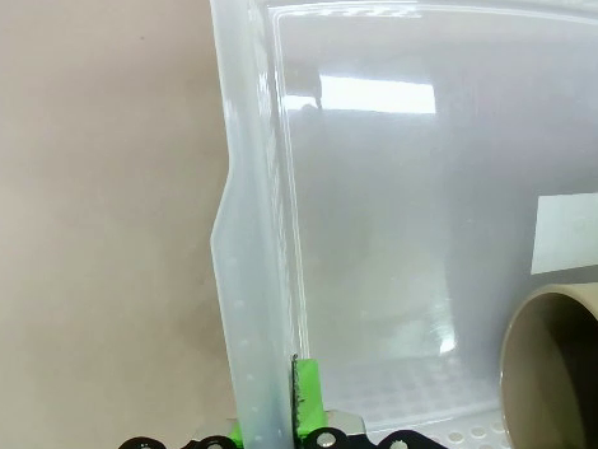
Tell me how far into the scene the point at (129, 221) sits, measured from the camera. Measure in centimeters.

18.6 cm.

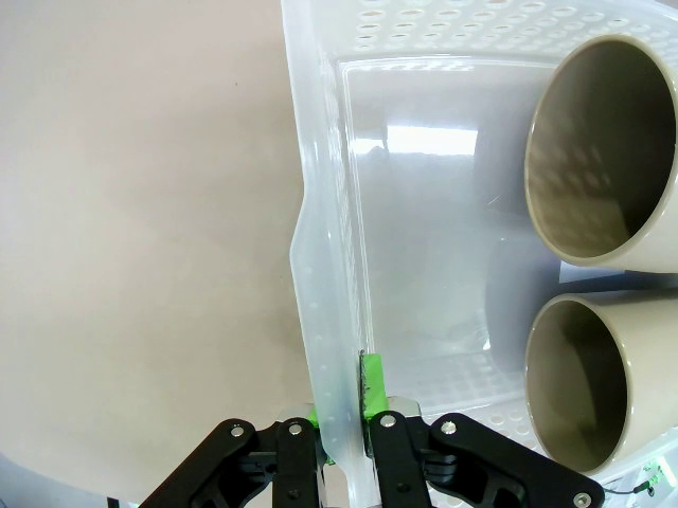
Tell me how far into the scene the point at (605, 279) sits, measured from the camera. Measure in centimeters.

18.4 cm.

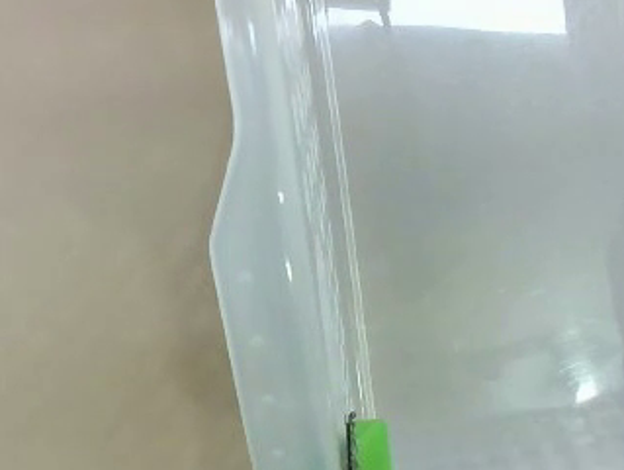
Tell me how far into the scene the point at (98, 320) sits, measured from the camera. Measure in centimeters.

20.1 cm.

